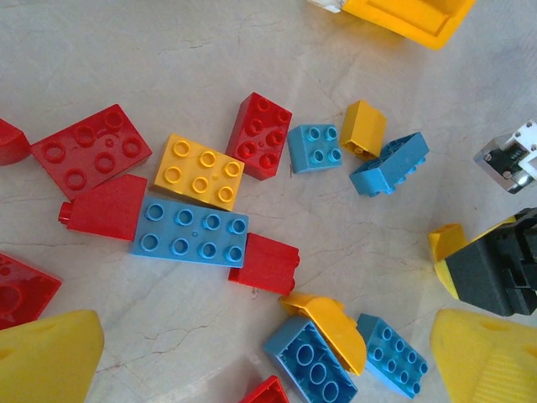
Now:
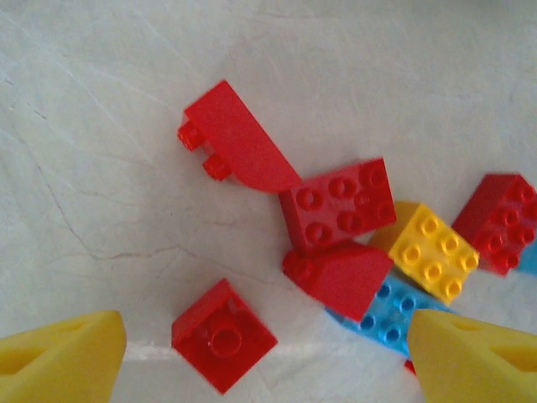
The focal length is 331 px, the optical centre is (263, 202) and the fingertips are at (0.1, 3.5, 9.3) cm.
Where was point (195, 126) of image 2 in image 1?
out of view
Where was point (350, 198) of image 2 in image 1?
[93, 142]
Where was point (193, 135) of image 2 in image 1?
out of view
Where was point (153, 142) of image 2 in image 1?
out of view
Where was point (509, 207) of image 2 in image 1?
[253, 119]
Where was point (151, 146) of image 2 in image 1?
out of view
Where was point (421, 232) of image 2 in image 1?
[176, 155]
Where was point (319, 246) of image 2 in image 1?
[82, 190]
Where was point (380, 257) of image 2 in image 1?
[132, 180]
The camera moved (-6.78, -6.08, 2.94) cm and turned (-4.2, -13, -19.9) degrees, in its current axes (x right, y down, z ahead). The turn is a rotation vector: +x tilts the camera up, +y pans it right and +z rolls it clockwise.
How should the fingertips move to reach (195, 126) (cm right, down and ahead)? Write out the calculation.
In image 1: out of view, so can't triangulate
Depth by eye ~ 11.7 cm
Right of the camera = (x - centre x) * depth / focal length = (195 - 263) * 11.7 / 331 = -2.4 cm
Down from the camera = (y - centre y) * depth / focal length = (126 - 202) * 11.7 / 331 = -2.7 cm
Offset = (right, down, depth) - fingertips = (-2.4, -2.7, 11.7) - (0.1, 3.5, 9.3) = (-2.5, -6.2, 2.4) cm
Between the fingers? no
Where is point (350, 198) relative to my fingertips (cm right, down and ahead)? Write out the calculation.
In image 1: (93, 142)
Lens distortion: small
Without the rotation = (93, 142) rotated by (4.2, 13, 19.9) degrees = (207, 83)
Disparity in x = 207 - 350 = -143 px
Pixels from centre = 207 - 263 = -56 px
Depth = (focal length * move right - pixels from centre * move ahead) / disparity = (331 * (-6.78) - (-56) * 2.94) / (-143) = (-2244.18 - (-164.64)) / (-143) = -2079.54 / (-143) = 14.5 cm
Right of the camera = (x - centre x) * depth / focal length = (350 - 263) * 14.5 / 331 = 3.8 cm
Down from the camera = (y - centre y) * depth / focal length = (198 - 202) * 14.5 / 331 = -0.2 cm
Offset = (right, down, depth) - fingertips = (3.8, -0.2, 14.5) - (0.1, 3.5, 9.3) = (3.7, -3.7, 5.2) cm
Between the fingers? no
